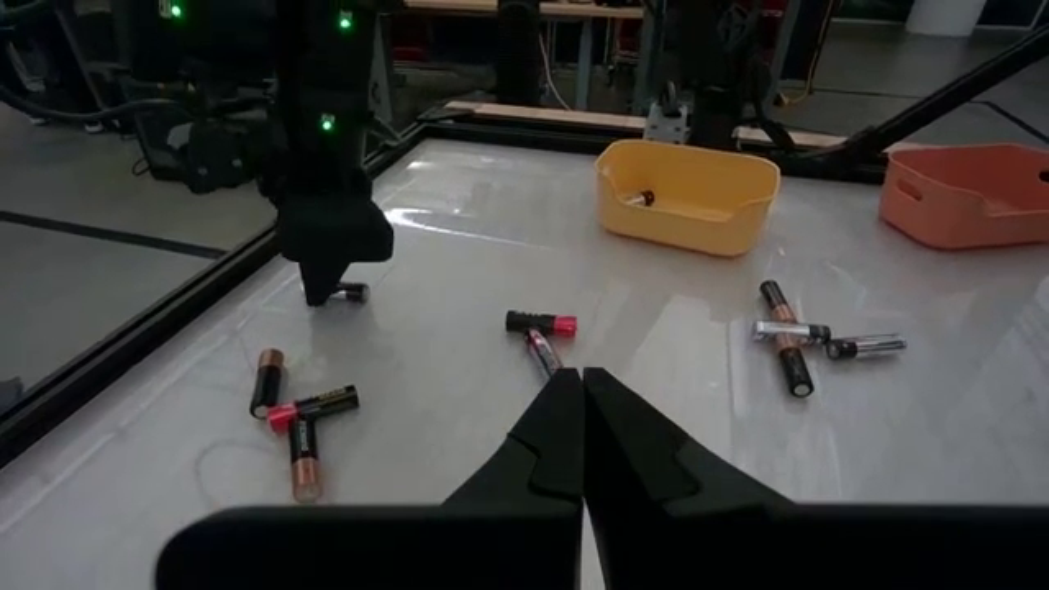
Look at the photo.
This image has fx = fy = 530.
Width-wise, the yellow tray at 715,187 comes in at 5.6 inches.
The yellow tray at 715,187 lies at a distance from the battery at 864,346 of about 8.4 inches.
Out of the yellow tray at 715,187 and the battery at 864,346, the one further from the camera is the yellow tray.
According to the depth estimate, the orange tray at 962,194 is 17.2 inches from the camera.
